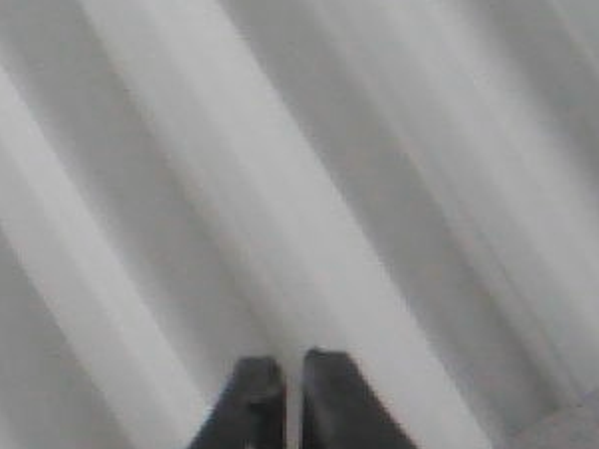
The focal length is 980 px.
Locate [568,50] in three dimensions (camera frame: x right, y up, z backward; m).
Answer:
(0.186, 0.121, -0.681)

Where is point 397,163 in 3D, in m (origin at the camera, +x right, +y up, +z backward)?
(0.069, 0.043, -0.694)

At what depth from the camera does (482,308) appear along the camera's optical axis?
700 mm

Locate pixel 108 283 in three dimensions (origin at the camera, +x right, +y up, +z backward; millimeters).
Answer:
(-138, -42, -706)

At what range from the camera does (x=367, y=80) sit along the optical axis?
69.1cm

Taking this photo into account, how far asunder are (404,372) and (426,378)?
16 mm

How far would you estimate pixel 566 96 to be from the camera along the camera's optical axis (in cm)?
68.2

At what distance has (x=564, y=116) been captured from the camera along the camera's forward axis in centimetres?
68.3

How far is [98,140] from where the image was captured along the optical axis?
70.7 cm

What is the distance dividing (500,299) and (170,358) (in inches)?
9.42

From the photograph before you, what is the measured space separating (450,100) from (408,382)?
20.0 cm

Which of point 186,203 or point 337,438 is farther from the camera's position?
point 186,203

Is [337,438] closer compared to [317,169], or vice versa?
[337,438]

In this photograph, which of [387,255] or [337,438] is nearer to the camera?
[337,438]

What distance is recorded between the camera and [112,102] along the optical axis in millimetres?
707

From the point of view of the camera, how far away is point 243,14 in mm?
694

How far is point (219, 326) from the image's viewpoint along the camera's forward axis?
0.709m

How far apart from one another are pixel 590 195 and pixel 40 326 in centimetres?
40.1

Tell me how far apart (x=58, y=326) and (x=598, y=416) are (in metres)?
0.378

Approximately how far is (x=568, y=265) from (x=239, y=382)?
613mm

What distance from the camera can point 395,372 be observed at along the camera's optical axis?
0.694 metres
